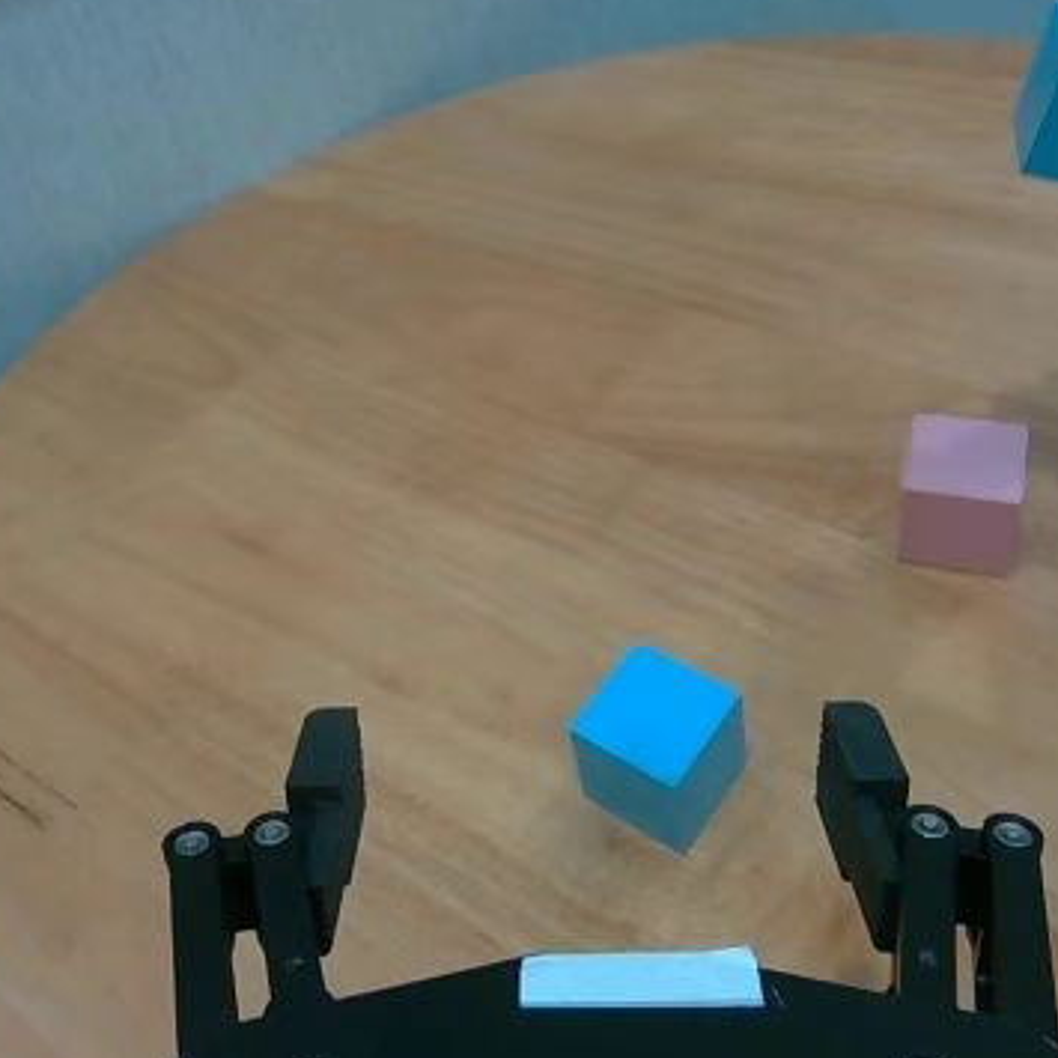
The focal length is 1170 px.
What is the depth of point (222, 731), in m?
0.326
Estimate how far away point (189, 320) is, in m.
0.483
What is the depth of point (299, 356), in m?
0.452
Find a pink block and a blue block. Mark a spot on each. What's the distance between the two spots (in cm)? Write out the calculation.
Pink block: at (964, 481), depth ≈ 30.7 cm
Blue block: at (660, 749), depth ≈ 26.4 cm
Gap across the image ≈ 10.3 cm
Depth gap = 30.7 - 26.4 = 4.3 cm
Total distance = sqrt(gap across the image^2 + depth gap^2) = sqrt(10.3^2 + 4.3^2) = 11.2 cm
